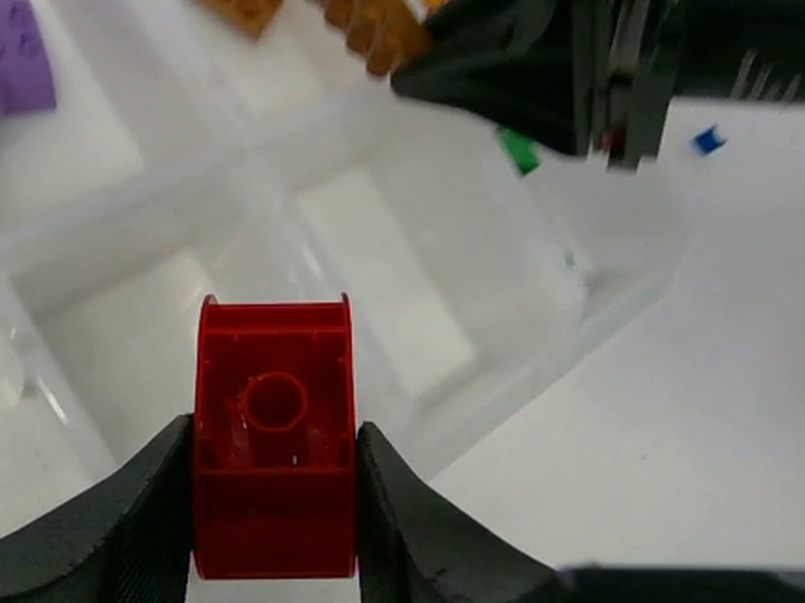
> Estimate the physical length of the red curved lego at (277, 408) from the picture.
Approximately 2.2 in.
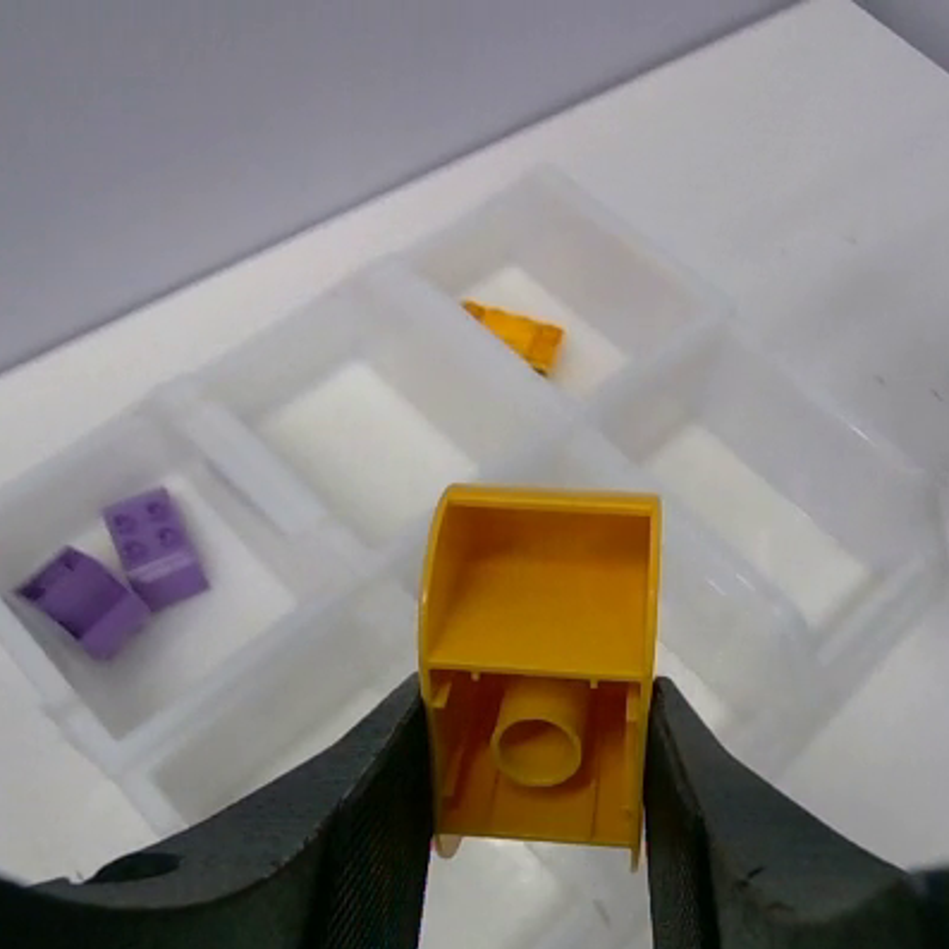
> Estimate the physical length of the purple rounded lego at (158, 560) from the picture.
Approximately 2.2 in.
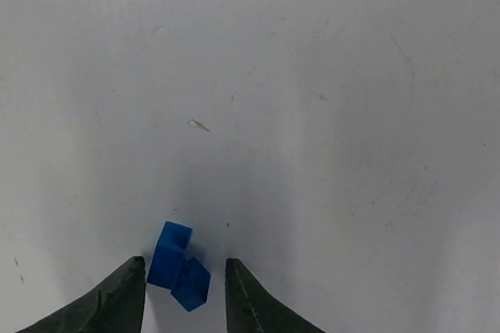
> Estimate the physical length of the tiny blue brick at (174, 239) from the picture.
Approximately 0.8 in.
